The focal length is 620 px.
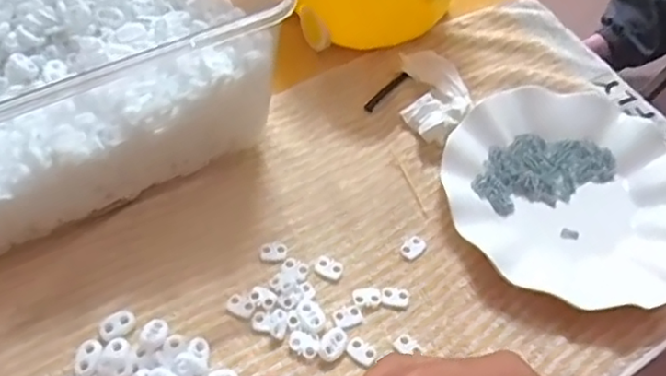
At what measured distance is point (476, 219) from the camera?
0.435 meters

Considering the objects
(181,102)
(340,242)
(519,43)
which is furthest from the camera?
(519,43)

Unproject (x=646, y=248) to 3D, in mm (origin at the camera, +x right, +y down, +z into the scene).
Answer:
(219, 42, 434)

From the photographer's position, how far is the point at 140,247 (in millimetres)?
433

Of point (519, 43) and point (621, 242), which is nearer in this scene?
point (621, 242)

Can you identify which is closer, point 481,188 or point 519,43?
point 481,188

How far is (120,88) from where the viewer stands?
0.396 metres

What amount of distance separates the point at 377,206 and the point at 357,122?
0.266ft

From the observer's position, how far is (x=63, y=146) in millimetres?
372

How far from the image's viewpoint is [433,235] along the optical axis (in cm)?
43.9

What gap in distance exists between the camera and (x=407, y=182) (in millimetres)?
463

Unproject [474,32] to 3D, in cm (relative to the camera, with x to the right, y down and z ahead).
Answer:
(12.8, -14.1, 56.4)

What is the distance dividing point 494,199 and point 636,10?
0.870 m

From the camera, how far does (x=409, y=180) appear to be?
465 mm

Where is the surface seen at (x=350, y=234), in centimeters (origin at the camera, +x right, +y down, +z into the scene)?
(1.3, 3.3, 44.0)

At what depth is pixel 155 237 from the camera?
0.438m

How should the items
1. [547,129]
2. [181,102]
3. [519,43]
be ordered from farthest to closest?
[519,43] → [547,129] → [181,102]

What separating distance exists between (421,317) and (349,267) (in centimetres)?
5.9

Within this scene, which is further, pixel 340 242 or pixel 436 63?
pixel 436 63

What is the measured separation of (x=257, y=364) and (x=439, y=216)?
0.541 feet

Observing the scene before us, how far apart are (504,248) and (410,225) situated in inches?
2.62

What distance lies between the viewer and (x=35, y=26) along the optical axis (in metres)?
0.473

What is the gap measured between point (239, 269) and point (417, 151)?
16.4cm
